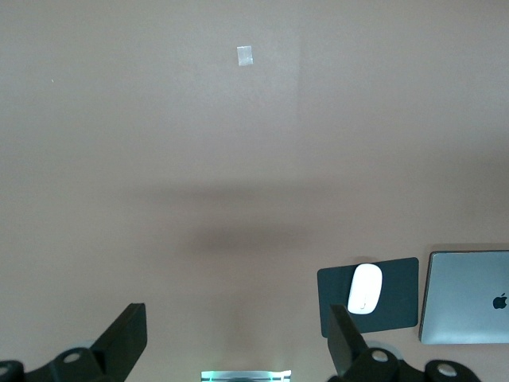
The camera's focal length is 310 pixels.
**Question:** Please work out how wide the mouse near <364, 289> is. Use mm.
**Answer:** Roughly 62 mm

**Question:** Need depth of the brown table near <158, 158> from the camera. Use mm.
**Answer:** Roughly 555 mm

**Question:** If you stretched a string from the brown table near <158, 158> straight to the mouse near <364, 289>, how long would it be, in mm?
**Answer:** Roughly 470 mm

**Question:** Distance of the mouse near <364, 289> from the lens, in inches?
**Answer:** Roughly 24 in

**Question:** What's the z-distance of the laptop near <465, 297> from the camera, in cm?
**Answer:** Roughly 63 cm

